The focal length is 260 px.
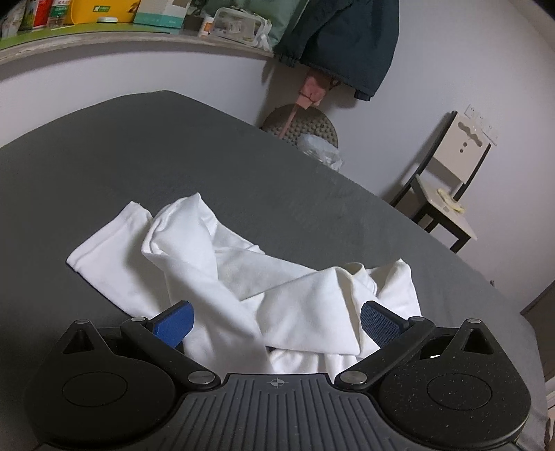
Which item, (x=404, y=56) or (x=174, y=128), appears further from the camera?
(x=404, y=56)

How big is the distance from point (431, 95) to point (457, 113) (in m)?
0.19

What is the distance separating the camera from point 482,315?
0.41m

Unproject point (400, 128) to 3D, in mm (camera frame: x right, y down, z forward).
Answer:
(770, -694, 1316)

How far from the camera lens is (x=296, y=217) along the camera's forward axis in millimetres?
348

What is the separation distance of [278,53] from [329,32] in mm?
251

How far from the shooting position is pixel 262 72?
1045 millimetres

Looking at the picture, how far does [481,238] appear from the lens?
1.47m

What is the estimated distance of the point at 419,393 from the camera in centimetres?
4.8

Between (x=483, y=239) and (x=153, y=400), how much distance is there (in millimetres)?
2142

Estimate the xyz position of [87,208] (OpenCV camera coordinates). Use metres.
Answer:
(-0.184, -0.035, 0.209)

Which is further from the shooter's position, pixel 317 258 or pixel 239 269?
pixel 317 258

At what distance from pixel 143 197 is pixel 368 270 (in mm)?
291

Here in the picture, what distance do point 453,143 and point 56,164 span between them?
1.72 m

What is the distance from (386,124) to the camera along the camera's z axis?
1.33 m

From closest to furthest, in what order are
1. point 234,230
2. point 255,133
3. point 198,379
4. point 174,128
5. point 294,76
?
point 198,379 → point 234,230 → point 174,128 → point 255,133 → point 294,76

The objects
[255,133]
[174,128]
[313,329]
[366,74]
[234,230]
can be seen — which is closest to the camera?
[313,329]

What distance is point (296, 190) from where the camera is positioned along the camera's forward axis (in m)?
0.40

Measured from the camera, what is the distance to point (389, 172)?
1493 millimetres

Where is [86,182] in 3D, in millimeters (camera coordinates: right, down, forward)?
(-206, -67, 228)

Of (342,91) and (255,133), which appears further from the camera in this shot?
(342,91)

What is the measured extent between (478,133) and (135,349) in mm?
1804

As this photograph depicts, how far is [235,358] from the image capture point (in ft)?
0.51
